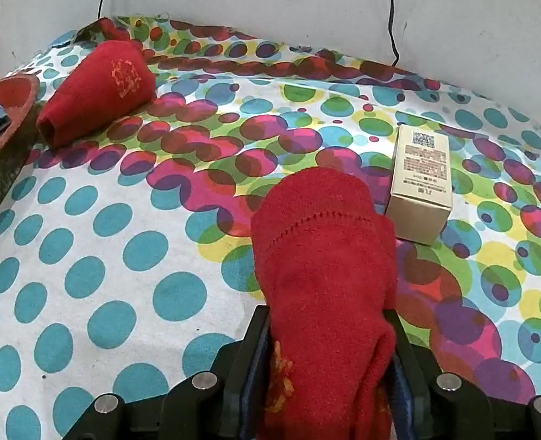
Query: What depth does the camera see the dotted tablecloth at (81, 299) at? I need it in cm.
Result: 14 cm.
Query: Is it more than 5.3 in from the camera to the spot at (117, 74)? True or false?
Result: True.
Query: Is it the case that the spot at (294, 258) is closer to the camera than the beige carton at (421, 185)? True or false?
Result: True.
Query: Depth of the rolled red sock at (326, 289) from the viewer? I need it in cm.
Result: 9 cm.
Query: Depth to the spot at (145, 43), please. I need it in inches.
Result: 13 in.
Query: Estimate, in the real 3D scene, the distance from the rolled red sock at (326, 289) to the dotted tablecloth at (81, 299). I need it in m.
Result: 0.12 m.
